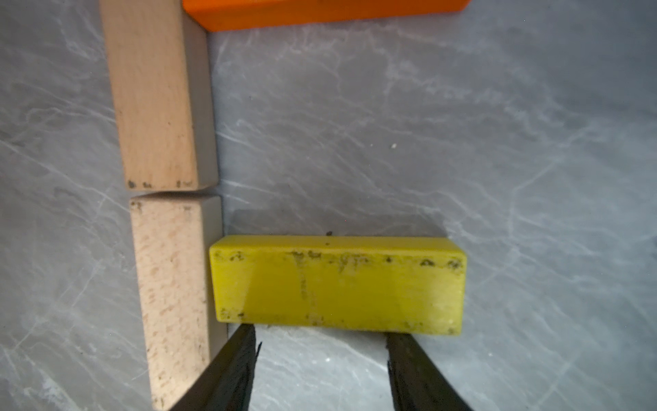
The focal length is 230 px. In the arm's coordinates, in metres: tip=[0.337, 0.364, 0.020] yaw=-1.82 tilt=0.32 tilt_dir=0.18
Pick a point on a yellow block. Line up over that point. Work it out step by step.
Yellow block: pixel (337, 285)
Going straight down, the gripper lands at: (325, 319)
Gap right in the image ≈ 0.006 m
Gap up in the image ≈ 0.026 m
Image right, in the arm's axes = (cos(yaw), sin(yaw)) = (cos(-1.82), sin(-1.82)) = (-0.247, -0.969)
Image up, in the arm's axes = (-sin(yaw), cos(yaw)) = (0.969, -0.247)
Move = gap right × image right + gap up × image up = 0.006 × (-0.247, -0.969) + 0.026 × (0.969, -0.247) = (0.024, -0.012) m
Goal = tip + move = (0.337, 0.364) + (0.024, -0.012) = (0.361, 0.352) m
Distance to move = √(0.024² + (-0.012)²) = 0.027 m
Already lined up (within 0.02 m)? 0.027 ≥ 0.02, so no
